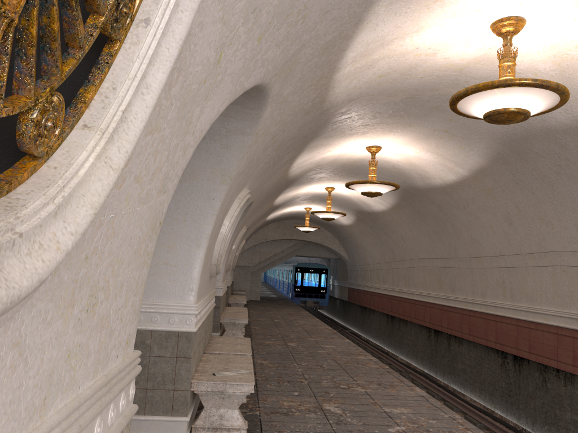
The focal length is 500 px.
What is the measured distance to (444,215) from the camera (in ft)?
37.2

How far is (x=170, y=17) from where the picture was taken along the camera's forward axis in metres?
1.07

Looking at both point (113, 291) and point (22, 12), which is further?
point (113, 291)

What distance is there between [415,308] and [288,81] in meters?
12.3

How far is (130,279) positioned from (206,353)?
4.90m

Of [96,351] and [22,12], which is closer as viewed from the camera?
[22,12]

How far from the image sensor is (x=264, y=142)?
506cm

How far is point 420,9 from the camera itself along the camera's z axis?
4.11 m

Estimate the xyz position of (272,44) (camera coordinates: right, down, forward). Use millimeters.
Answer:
(-87, -925, 2694)

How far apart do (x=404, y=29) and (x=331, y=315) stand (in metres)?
25.8

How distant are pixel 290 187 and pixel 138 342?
8171 millimetres

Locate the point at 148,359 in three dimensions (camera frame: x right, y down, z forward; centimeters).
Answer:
(-131, 134, 469)

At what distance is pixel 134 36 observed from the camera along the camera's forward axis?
40.1 inches

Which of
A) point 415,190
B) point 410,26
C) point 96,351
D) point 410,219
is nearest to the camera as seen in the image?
point 96,351

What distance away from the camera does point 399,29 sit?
4376 mm

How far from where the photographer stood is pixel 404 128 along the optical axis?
813 centimetres

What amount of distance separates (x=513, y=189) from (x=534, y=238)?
962mm

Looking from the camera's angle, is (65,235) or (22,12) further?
(65,235)

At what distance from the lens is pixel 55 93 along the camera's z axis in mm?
793

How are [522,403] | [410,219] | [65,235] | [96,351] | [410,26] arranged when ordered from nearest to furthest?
[65,235], [96,351], [410,26], [522,403], [410,219]

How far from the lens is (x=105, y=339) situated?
5.19 feet

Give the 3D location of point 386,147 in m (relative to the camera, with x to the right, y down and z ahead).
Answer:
(1.84, -1.29, 9.40)

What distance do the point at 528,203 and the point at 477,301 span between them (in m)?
3.42
